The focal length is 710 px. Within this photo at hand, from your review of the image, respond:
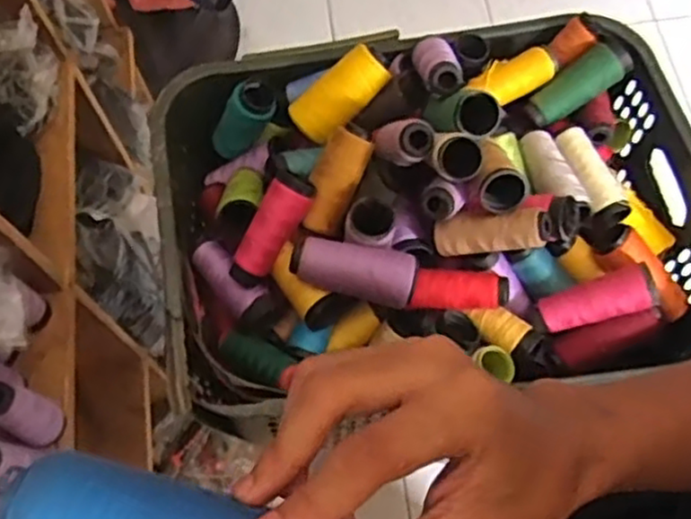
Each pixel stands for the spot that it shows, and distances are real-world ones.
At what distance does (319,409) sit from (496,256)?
503mm

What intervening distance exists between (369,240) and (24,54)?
19.47 inches

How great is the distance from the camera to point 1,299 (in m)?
0.69

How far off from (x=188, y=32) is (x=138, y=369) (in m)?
0.85

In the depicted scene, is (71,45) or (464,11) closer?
(71,45)

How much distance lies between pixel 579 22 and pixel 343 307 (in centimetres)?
41.1

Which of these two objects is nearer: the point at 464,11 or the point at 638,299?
the point at 638,299

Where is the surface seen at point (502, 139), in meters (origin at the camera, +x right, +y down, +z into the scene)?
(0.163, -0.125, 0.744)

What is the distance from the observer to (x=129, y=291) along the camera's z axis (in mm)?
1048

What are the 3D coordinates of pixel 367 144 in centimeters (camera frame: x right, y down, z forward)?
(2.1, -11.1, 68.8)

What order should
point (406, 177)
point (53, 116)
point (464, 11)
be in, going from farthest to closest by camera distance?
point (464, 11) > point (53, 116) > point (406, 177)

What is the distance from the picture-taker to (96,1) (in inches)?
50.70

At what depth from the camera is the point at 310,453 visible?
0.761 feet

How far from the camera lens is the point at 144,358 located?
1096mm

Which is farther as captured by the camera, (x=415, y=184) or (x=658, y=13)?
(x=658, y=13)

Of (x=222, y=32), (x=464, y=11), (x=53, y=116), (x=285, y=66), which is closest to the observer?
(x=285, y=66)

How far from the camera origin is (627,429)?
0.29m

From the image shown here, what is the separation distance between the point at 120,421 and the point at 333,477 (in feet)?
3.20

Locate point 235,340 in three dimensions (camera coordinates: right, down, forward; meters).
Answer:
(-0.111, 0.082, 0.718)

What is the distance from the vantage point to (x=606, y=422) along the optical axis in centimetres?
29.2

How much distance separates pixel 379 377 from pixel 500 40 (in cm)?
65.6

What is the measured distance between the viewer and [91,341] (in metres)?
1.07

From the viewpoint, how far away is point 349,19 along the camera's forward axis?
1.88 metres
